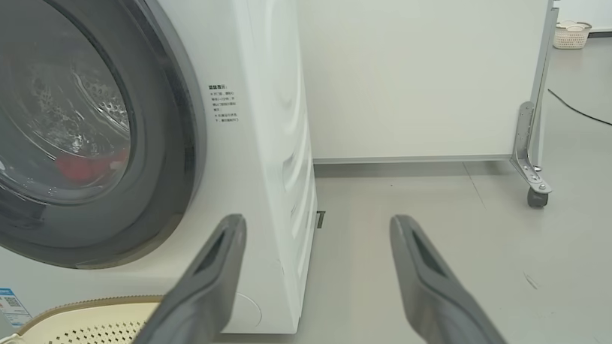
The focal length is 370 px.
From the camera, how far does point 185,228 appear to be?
1.754ft

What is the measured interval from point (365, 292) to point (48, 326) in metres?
0.56

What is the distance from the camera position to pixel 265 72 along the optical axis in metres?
0.51

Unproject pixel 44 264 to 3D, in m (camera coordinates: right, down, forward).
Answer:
(-0.442, 0.155, 0.594)

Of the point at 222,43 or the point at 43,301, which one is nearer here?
the point at 222,43

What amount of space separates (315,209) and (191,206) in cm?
47.5

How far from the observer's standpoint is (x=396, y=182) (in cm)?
113.2

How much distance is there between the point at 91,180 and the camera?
0.56 meters

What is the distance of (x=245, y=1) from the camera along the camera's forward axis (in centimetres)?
43.3

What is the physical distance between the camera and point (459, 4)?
2.950 feet

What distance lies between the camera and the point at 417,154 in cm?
107.5

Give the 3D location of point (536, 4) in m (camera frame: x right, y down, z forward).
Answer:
(0.522, -0.380, 0.879)

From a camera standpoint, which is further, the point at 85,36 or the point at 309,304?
the point at 309,304

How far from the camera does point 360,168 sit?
4.067ft

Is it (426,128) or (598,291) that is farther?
(426,128)

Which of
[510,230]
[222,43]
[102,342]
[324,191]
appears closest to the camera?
[222,43]

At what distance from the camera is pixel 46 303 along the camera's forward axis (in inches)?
25.22

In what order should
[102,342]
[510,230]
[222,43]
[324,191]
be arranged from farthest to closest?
[324,191] > [510,230] > [102,342] > [222,43]

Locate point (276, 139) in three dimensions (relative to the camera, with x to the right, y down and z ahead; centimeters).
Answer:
(-4.4, -4.7, 54.6)

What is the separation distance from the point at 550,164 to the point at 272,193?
1.00m

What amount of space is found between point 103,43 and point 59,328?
0.46 metres

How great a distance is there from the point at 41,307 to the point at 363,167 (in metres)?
0.94

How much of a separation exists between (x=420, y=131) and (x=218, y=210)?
2.327 feet
